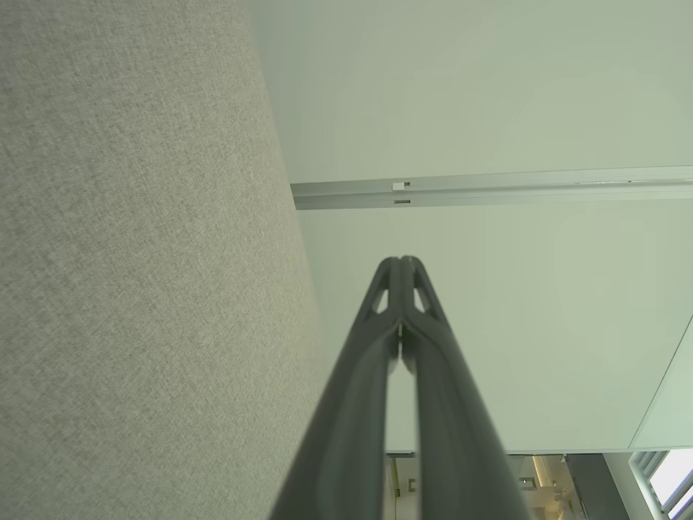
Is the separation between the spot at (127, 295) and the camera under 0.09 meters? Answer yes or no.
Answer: No.
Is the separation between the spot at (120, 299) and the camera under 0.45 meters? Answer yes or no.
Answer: Yes.
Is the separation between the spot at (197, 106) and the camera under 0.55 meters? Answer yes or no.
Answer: Yes.
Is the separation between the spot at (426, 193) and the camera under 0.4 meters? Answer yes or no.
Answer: No.
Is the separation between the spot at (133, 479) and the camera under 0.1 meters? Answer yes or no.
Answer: No.
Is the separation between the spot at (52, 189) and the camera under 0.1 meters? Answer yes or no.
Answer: No.
